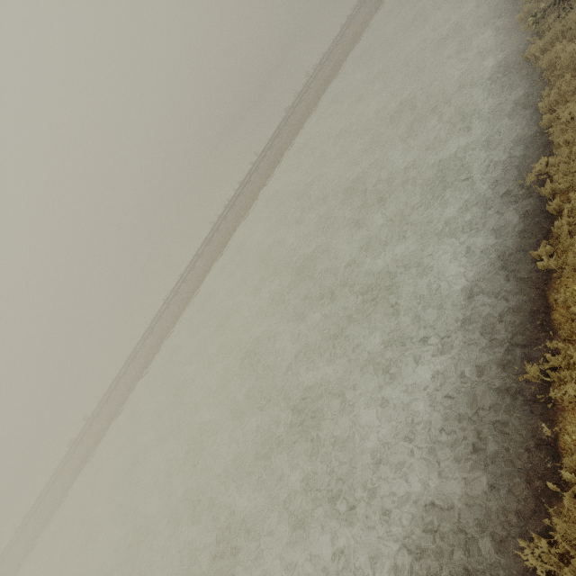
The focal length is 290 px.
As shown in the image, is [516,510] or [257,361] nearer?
[516,510]

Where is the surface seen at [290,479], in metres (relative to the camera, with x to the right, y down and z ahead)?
(0.07, 6.31, 9.51)

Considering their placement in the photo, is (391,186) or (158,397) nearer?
(391,186)

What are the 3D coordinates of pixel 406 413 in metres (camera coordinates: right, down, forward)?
(3.18, 3.37, 7.73)

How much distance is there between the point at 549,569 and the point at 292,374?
8.39m

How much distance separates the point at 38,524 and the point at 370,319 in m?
32.1

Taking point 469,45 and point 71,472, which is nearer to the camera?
point 469,45

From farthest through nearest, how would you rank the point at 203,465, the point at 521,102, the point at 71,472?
1. the point at 71,472
2. the point at 203,465
3. the point at 521,102

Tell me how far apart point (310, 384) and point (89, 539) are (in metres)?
19.7

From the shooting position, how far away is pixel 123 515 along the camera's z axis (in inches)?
655

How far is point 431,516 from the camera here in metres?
6.24

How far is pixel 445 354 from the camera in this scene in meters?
7.71

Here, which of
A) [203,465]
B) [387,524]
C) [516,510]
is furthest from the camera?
[203,465]

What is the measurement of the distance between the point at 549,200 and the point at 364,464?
339 inches

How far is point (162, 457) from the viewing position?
16.7 m

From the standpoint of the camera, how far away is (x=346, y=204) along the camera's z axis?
15188 mm

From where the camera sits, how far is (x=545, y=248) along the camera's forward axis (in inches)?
267

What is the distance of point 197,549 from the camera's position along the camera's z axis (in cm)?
1102

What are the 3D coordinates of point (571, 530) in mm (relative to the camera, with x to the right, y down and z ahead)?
(4521, 3862, 4586)

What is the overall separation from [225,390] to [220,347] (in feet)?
11.1

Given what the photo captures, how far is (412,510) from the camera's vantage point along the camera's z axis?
6555 millimetres
